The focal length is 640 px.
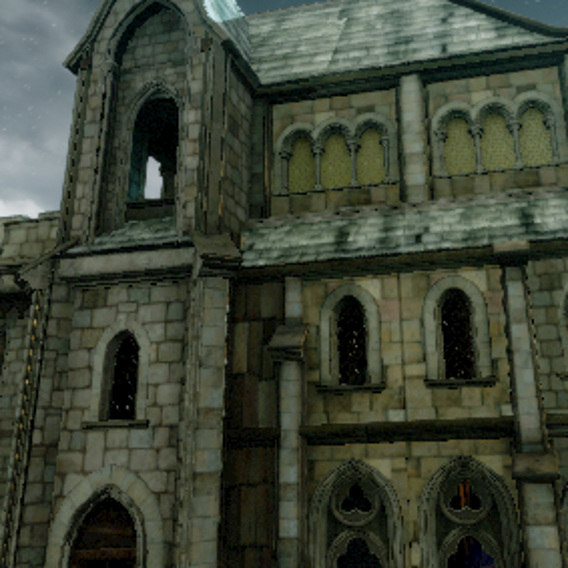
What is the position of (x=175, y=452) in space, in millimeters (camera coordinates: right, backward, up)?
(-2077, -13800, -3308)

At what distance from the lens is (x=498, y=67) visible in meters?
15.5

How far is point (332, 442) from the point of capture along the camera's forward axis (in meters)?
13.6

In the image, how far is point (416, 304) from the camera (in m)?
13.7

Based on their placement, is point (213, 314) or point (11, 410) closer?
point (213, 314)

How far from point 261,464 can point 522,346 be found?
19.5ft

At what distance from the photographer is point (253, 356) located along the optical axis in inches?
577

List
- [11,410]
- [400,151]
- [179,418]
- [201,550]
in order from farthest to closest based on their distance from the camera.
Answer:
1. [11,410]
2. [400,151]
3. [179,418]
4. [201,550]

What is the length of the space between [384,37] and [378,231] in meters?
7.34

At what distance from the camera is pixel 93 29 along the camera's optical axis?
16936 mm

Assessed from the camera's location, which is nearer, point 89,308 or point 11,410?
point 89,308

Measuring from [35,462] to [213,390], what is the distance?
4.02 m

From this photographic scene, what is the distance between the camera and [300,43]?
1984 centimetres

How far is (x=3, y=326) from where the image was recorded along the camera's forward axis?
18659 mm

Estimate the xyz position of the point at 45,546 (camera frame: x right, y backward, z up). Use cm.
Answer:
(-464, -1428, -515)

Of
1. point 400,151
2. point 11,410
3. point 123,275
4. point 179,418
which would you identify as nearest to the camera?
point 179,418

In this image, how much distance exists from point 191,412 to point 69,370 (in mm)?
3282

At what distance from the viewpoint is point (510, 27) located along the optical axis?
55.1ft

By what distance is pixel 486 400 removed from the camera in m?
12.8

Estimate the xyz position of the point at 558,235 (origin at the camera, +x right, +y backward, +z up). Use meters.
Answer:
(5.76, -12.71, 1.03)

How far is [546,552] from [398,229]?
717cm

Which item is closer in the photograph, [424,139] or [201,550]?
[201,550]

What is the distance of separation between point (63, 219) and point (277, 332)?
19.2 ft
